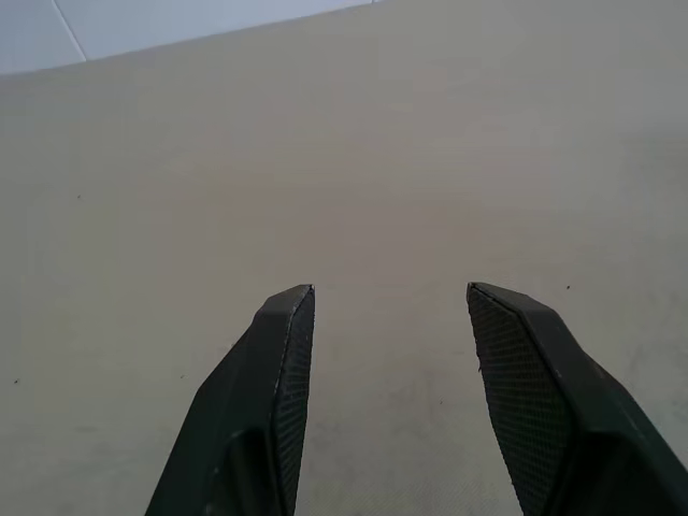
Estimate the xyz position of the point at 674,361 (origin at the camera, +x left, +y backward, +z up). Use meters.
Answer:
(-0.115, -0.145, -0.035)

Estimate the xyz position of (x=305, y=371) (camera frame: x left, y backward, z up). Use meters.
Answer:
(0.008, -0.087, -0.023)

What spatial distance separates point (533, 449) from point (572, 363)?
0.02m

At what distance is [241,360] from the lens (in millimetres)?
69

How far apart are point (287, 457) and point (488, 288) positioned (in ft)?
0.18

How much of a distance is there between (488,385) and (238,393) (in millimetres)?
54

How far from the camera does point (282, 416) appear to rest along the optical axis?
0.215 feet

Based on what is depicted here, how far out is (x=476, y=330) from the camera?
3.83 inches

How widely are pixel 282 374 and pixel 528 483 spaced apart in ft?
0.15

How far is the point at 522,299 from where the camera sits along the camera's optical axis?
8.3 centimetres

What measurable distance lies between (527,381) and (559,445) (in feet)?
0.04

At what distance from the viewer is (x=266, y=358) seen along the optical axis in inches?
2.69

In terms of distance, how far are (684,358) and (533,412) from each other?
0.12 metres

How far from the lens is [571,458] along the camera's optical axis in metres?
0.06

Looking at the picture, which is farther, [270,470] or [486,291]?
[486,291]

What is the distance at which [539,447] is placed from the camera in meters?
0.07

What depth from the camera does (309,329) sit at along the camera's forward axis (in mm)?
93

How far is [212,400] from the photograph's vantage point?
64mm

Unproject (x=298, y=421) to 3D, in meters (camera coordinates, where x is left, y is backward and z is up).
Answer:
(0.008, -0.077, -0.029)

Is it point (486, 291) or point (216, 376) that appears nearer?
point (216, 376)
